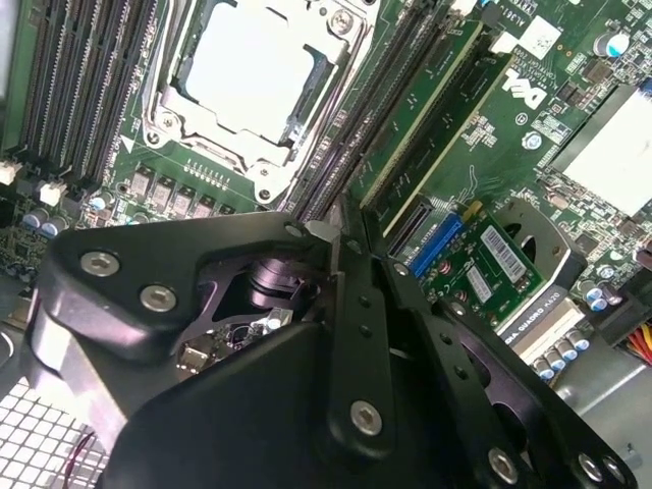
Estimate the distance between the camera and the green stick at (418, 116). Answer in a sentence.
I'd estimate 0.153 metres.

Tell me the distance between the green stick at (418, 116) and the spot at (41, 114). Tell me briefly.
Best guess: 0.163 metres.

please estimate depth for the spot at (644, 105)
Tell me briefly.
Around 0.163 metres.

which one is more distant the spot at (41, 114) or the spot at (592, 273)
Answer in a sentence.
I'd go with the spot at (592, 273).

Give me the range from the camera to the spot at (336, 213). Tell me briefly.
Roughly 0.162 metres from the viewpoint.

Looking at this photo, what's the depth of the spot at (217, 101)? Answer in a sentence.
I'd say 0.168 metres.

